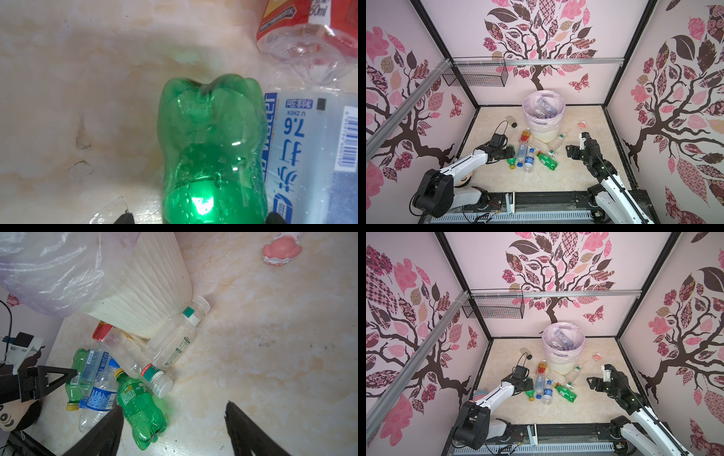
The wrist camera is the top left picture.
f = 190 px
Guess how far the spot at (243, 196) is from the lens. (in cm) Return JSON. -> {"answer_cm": 8.1}
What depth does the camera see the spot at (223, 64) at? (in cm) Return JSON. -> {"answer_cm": 13.7}
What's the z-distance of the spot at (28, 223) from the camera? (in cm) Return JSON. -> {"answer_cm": 12.4}
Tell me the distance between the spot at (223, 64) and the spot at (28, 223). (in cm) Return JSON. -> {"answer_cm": 15.7}
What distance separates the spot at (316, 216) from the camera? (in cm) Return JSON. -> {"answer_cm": 9.0}
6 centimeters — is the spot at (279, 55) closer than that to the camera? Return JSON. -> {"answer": false}
